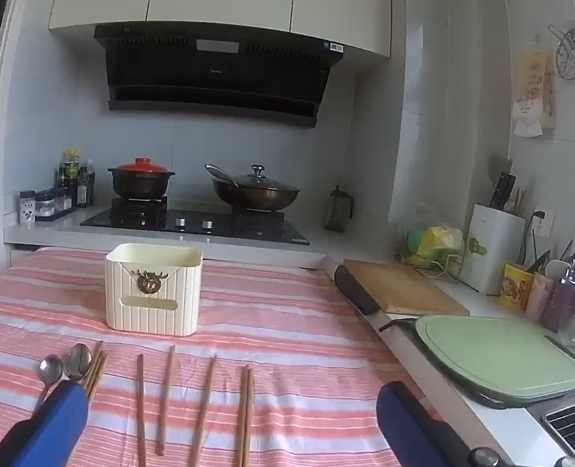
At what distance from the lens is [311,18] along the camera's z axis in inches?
42.94

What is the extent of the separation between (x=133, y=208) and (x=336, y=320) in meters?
0.830

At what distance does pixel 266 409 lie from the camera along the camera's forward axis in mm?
407

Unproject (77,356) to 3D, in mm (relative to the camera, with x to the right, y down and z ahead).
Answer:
(-290, 168, 403)

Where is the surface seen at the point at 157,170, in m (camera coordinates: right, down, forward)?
(-0.448, -0.230, 1.168)

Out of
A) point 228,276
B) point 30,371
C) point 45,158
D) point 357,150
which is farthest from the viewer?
point 357,150

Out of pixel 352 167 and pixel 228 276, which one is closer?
pixel 228 276

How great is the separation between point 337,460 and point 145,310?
37.8 centimetres

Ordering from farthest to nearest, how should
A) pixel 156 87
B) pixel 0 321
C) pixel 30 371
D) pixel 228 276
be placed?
pixel 156 87, pixel 228 276, pixel 0 321, pixel 30 371

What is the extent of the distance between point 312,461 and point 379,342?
1.163ft

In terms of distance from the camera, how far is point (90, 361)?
1.333ft

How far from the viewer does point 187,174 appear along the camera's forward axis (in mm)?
1481

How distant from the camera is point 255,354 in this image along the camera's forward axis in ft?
1.766

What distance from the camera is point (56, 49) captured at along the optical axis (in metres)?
1.005

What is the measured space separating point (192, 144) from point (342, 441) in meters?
1.355

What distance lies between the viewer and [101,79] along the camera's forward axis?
1.316 m

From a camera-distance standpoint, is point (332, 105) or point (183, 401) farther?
point (332, 105)

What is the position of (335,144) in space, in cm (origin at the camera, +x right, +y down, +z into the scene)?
(22.7, -41.2, 157.8)

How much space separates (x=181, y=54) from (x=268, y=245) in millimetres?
817

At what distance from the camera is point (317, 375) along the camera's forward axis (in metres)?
0.507

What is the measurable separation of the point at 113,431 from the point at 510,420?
0.491 metres

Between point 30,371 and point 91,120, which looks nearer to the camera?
point 30,371

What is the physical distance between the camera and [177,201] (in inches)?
58.90
